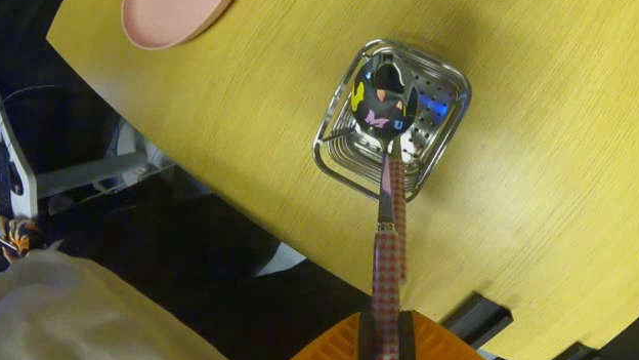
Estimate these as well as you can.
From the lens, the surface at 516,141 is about 25.0 cm away.
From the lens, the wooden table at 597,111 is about 21.5 cm away.
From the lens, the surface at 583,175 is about 23.2 cm away.
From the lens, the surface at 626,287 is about 22.9 cm away.
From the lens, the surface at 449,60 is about 25.5 cm away.
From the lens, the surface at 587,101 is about 21.7 cm away.
